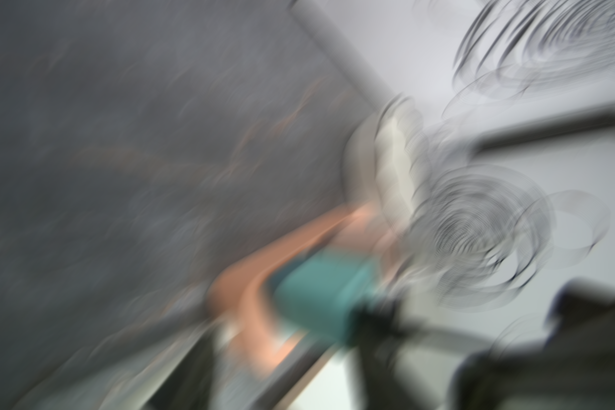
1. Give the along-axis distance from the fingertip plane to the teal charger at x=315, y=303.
0.7 centimeters
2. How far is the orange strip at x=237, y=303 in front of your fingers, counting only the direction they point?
2.2 centimeters
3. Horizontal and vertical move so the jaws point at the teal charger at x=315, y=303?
right by 1.4 centimeters, then up by 1.1 centimeters
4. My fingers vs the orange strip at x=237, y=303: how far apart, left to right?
left by 2.3 centimeters
